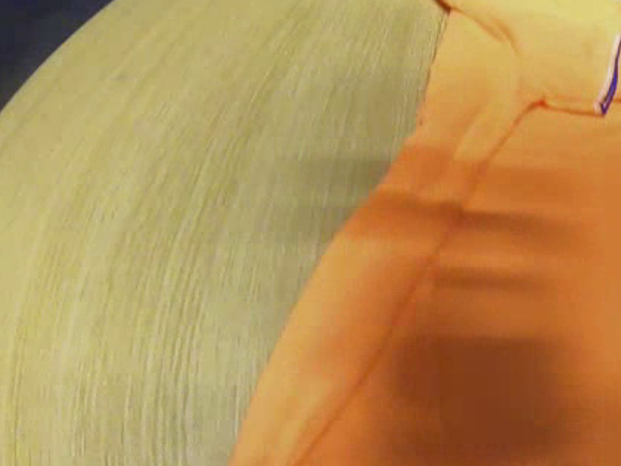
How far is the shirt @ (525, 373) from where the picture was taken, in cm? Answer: 19
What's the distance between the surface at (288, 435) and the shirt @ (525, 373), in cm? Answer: 11
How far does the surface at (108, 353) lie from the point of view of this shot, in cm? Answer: 24
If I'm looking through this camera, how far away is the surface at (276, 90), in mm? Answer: 344
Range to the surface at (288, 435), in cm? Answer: 19
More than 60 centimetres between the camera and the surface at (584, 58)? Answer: No.
